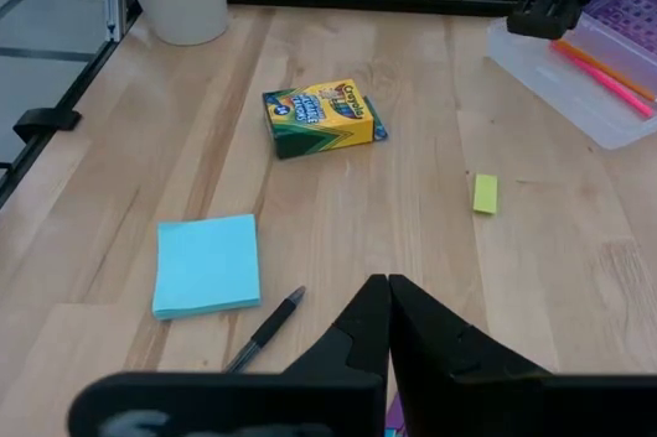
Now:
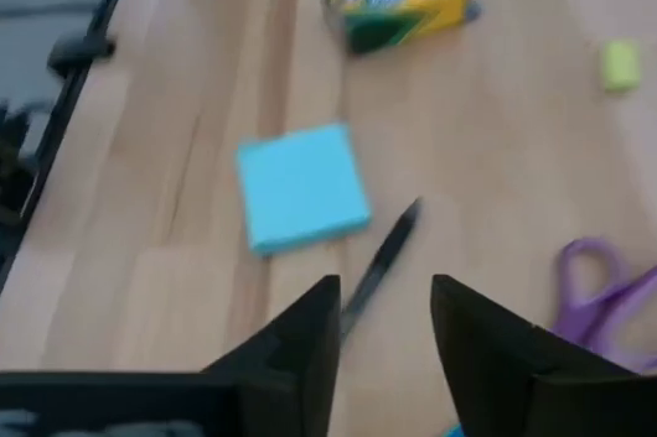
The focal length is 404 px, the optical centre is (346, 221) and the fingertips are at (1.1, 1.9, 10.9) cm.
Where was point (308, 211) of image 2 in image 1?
[208, 286]
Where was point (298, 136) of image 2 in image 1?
[214, 221]
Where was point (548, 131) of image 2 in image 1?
[421, 239]
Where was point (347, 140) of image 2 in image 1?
[257, 229]
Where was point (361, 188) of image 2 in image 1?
[258, 273]
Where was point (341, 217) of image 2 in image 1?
[235, 294]
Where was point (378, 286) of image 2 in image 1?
[256, 355]
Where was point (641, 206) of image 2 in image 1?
[480, 308]
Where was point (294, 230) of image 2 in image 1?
[193, 303]
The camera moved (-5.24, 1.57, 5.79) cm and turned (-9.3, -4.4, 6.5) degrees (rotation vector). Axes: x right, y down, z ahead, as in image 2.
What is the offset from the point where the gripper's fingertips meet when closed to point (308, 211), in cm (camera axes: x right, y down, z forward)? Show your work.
Match in image 1: (208, 286)
Lens distortion: small
Corrected for the turn = (208, 286) rotated by (9.3, 4.4, -6.5) degrees = (248, 232)
Disparity in x = 248 - 308 = -60 px
Pixels from centre = 248 - 346 = -98 px
Depth = (focal length * move right - pixels from centre * move ahead) / disparity = (404 * (-5.24) - (-98) * 5.79) / (-60) = (-2116.96 - (-567.42)) / (-60) = -1549.54 / (-60) = 25.8 cm
Right of the camera = (x - centre x) * depth / focal length = (308 - 346) * 25.8 / 404 = -2.4 cm
Down from the camera = (y - centre y) * depth / focal length = (211 - 221) * 25.8 / 404 = -0.6 cm
Offset = (right, down, depth) - fingertips = (-2.4, -0.6, 25.8) - (1.1, 1.9, 10.9) = (-3.5, -2.5, 14.9) cm
Between the fingers? no
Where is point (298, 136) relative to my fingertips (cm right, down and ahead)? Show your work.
Match in image 1: (214, 221)
Lens distortion: small
Corrected for the turn = (214, 221) rotated by (9.3, 4.4, -6.5) degrees = (244, 169)
Disparity in x = 244 - 298 = -54 px
Pixels from centre = 244 - 346 = -102 px
Depth = (focal length * move right - pixels from centre * move ahead) / disparity = (404 * (-5.24) - (-102) * 5.79) / (-54) = (-2116.96 - (-590.58)) / (-54) = -1526.38 / (-54) = 28.3 cm
Right of the camera = (x - centre x) * depth / focal length = (298 - 346) * 28.3 / 404 = -3.4 cm
Down from the camera = (y - centre y) * depth / focal length = (136 - 221) * 28.3 / 404 = -6.0 cm
Offset = (right, down, depth) - fingertips = (-3.4, -6.0, 28.3) - (1.1, 1.9, 10.9) = (-4.5, -7.9, 17.4) cm
Between the fingers? no
